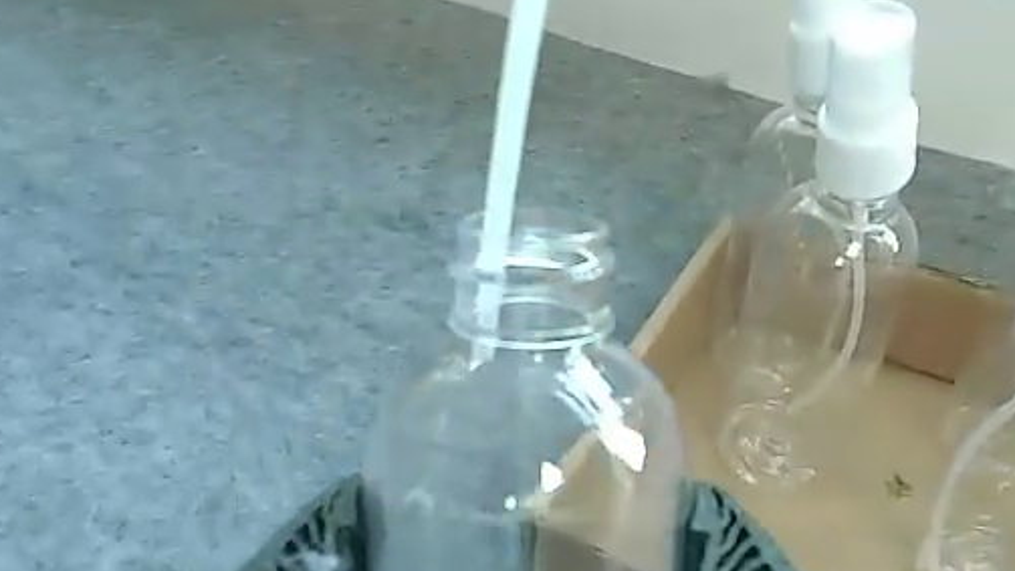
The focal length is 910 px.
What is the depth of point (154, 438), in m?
0.29
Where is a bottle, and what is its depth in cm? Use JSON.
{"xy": [832, 263], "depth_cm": 23.0}
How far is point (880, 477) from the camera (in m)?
0.28
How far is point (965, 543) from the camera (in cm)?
26.5
